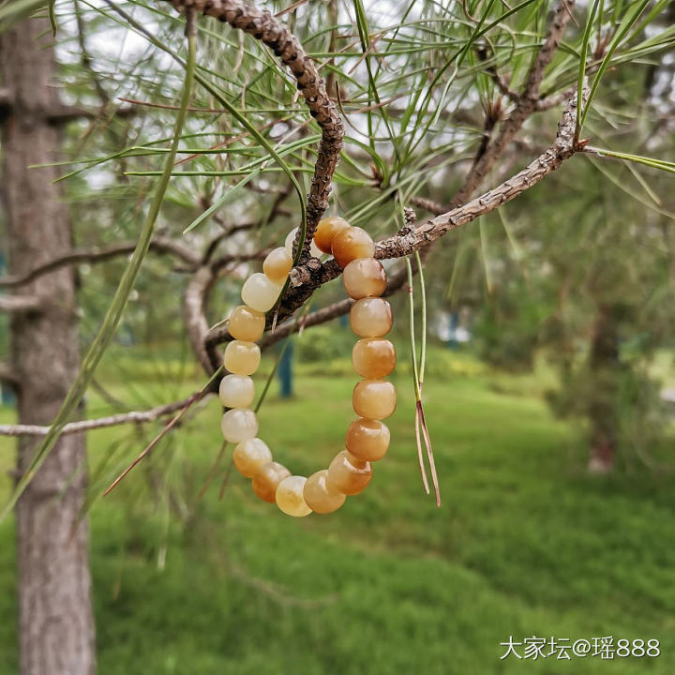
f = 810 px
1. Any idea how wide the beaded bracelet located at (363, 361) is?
47mm.
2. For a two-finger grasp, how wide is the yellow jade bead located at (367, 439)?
12mm.
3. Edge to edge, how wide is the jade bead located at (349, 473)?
12mm.
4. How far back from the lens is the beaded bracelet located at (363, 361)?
220mm.
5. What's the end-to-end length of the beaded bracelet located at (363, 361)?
84mm.
